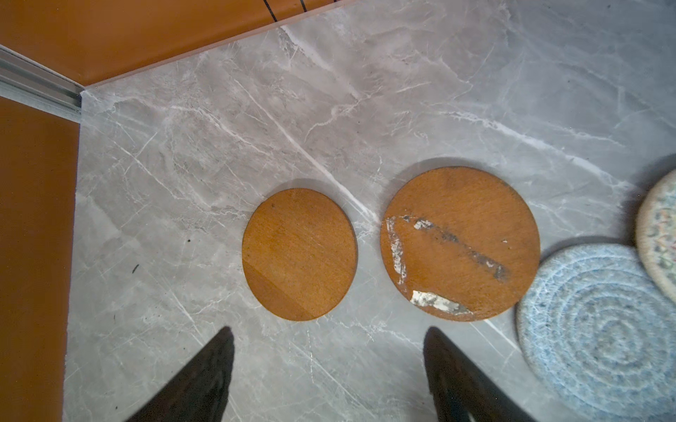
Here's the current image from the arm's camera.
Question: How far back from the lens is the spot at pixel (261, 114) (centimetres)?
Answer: I'd estimate 24.9 cm.

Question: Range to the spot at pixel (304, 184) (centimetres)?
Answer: I'd estimate 22.7 cm.

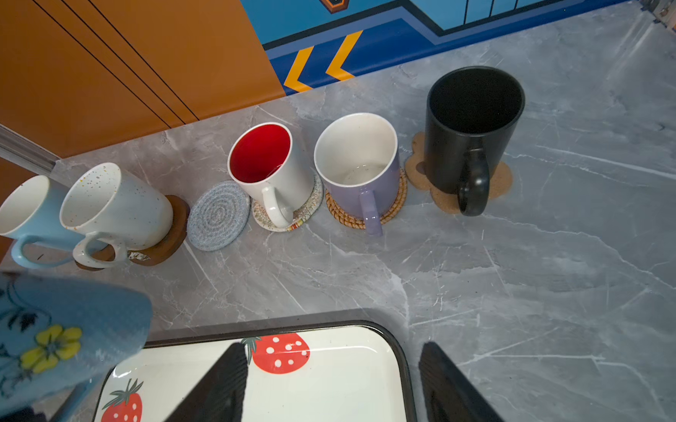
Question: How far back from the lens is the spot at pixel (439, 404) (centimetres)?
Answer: I'd estimate 8.0 cm.

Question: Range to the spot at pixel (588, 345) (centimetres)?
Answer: I'd estimate 22.2 cm.

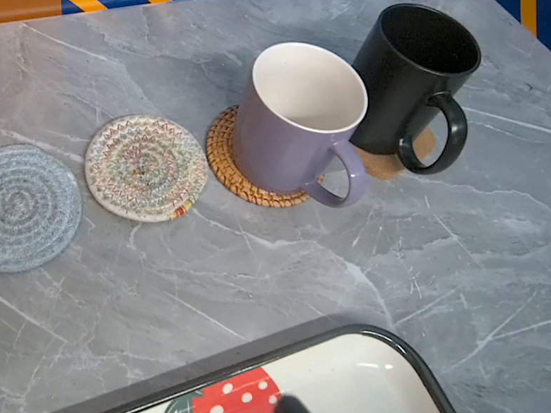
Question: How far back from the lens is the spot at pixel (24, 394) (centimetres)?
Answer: I'd estimate 28.7 cm.

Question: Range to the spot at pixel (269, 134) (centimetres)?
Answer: I'd estimate 36.4 cm.

